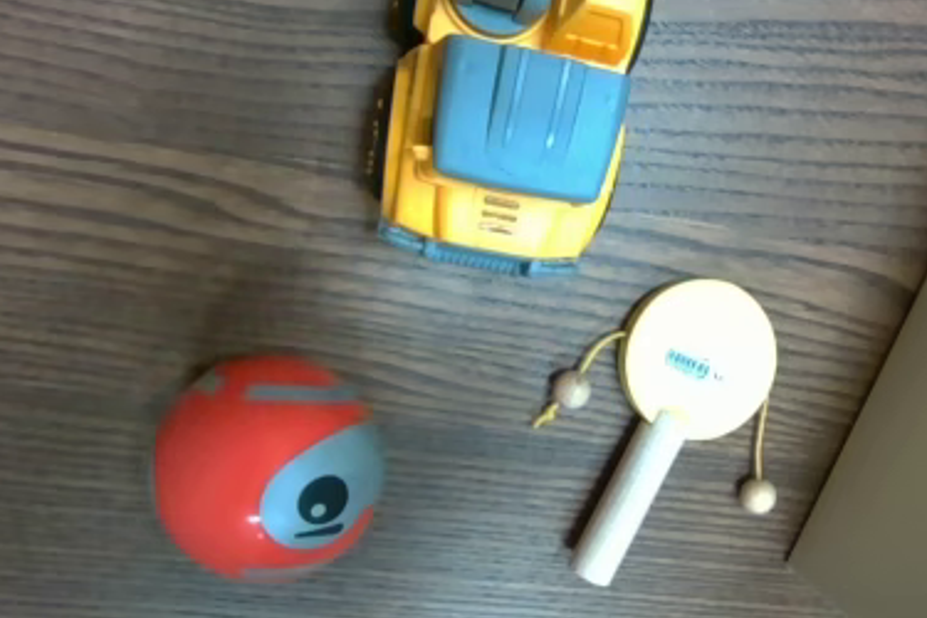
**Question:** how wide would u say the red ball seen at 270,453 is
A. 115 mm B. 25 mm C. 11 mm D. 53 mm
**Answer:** D

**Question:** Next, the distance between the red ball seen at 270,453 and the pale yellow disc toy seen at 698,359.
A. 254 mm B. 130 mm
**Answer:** B

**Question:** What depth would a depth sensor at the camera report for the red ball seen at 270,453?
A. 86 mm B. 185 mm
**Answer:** B

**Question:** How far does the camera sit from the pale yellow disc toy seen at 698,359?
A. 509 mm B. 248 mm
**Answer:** B

